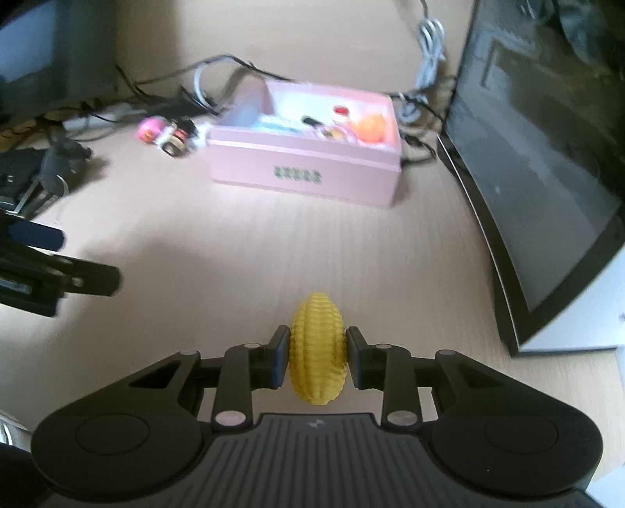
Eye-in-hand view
### Please tell me whether the point at [541, 380] or the point at [466, 384] is farther from the camera.
1) the point at [466, 384] 2) the point at [541, 380]
2

### Guess how far the point at [225, 31] is from the lens.
1) 72.6 cm 2) 36.6 cm 3) 284.8 cm 4) 143.8 cm
2

### Check the photo: how much farther is the point at [377, 38] than the point at [313, 275]?
1) 20.8 cm 2) 55.4 cm 3) 33.9 cm 4) 12.7 cm
4

